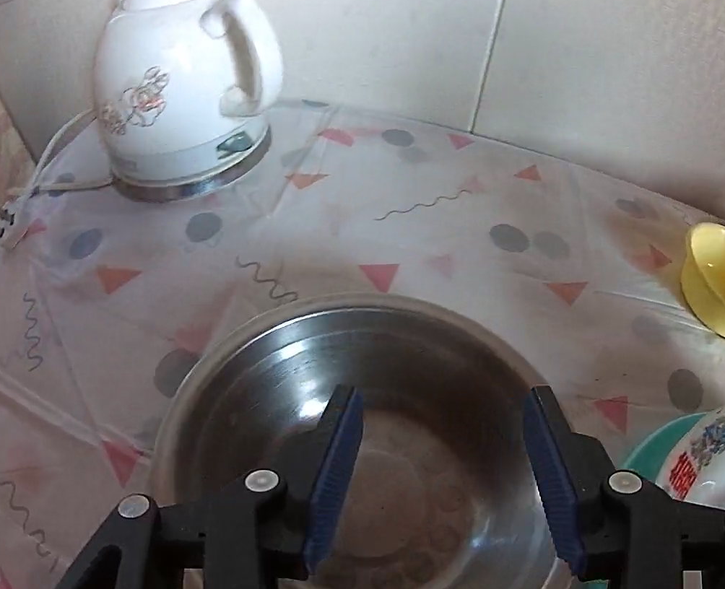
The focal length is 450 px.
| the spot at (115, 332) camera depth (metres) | 0.253 |
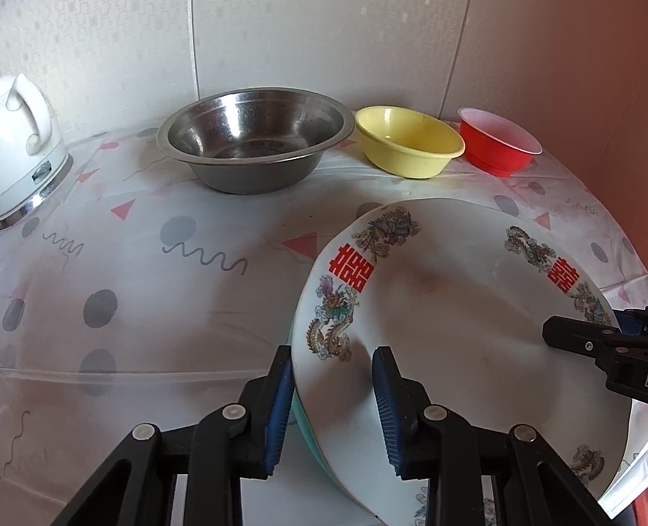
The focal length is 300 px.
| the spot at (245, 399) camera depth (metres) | 0.084 |
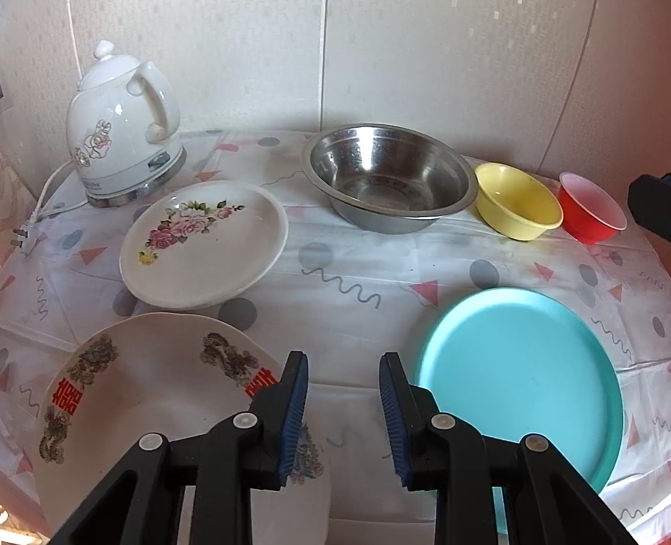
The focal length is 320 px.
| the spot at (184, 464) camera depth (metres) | 0.061 |
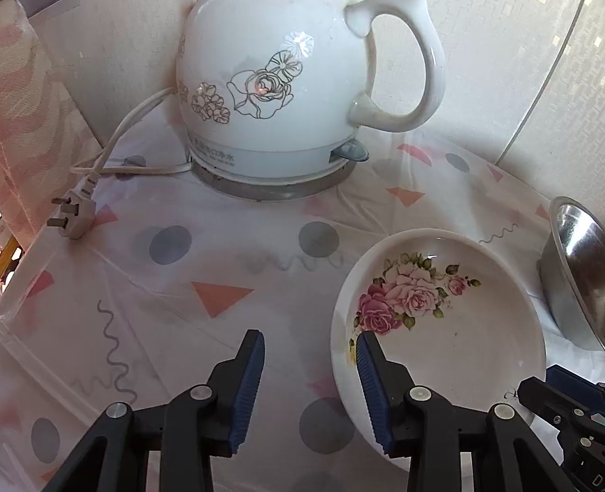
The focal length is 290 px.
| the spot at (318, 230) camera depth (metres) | 0.201 |
